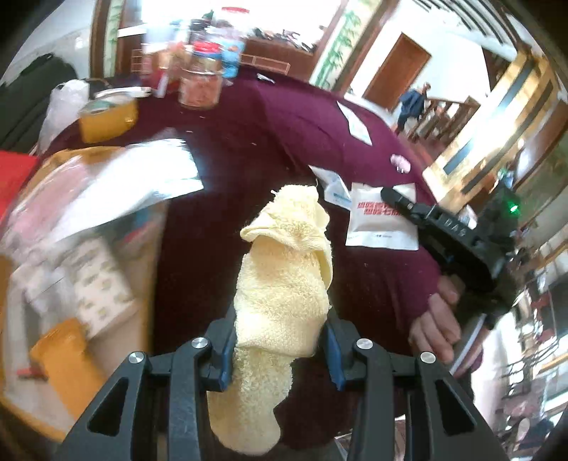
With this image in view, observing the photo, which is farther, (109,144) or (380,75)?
(380,75)

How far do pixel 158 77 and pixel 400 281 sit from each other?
0.574m

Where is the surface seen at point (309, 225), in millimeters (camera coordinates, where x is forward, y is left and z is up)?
(97, -13, 8)

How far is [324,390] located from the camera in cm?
17.1

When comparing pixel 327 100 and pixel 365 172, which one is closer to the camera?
pixel 365 172

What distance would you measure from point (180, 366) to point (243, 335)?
3.1cm

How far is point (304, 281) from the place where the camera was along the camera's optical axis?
0.091 meters

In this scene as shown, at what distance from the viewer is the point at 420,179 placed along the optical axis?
0.504 m

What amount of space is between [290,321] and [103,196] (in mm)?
162

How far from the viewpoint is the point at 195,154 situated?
0.903 ft

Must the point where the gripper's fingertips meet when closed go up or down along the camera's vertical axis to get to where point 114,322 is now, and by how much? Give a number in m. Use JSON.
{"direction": "down", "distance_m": 0.022}

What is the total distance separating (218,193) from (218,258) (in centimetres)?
8.7

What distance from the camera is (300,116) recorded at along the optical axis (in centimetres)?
44.8

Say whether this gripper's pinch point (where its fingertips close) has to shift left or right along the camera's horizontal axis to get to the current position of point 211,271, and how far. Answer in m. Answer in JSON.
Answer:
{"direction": "left", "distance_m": 0.065}

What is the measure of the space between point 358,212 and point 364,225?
17mm

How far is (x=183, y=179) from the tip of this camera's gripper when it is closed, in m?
0.107

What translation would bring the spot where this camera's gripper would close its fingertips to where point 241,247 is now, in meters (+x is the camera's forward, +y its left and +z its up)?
(0.093, 0.040, 0.031)

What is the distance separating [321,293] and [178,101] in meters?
0.455

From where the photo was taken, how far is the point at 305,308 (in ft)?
0.293

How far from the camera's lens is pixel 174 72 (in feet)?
0.978

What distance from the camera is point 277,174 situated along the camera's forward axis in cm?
30.4

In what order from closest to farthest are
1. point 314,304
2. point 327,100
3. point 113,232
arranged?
point 314,304 → point 113,232 → point 327,100

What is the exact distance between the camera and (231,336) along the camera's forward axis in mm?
83

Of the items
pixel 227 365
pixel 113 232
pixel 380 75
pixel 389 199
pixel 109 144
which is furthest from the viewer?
pixel 380 75

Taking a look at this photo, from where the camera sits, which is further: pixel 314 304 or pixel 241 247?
pixel 241 247

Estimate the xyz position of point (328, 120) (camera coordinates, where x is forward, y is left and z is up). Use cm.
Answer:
(49.3, -12.4, 32.3)

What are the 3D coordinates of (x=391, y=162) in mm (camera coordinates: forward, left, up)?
(483, -285, 209)
